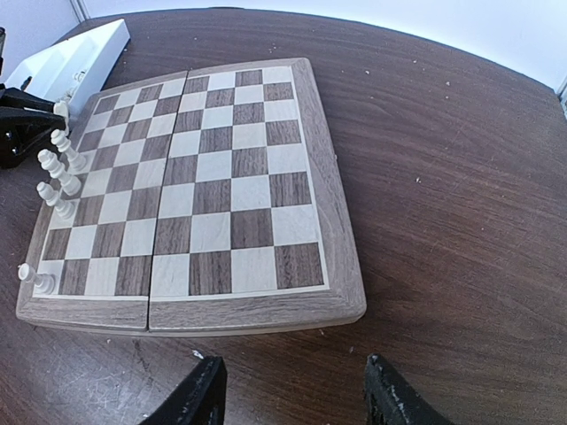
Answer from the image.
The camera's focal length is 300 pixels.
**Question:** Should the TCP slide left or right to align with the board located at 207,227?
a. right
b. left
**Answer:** b.

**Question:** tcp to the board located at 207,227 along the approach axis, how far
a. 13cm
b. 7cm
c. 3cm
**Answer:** a.

